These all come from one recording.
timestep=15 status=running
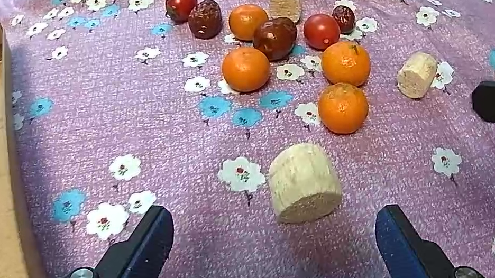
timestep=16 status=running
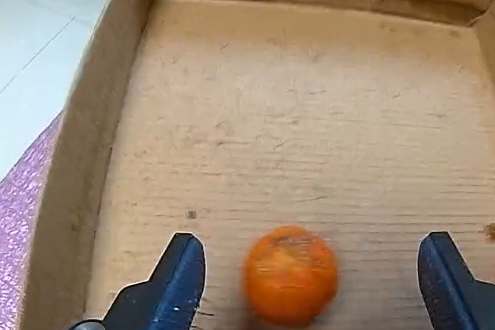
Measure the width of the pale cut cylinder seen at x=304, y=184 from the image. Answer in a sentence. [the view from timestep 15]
The pale cut cylinder seen at x=304, y=184 has a width of 3.4 centimetres.

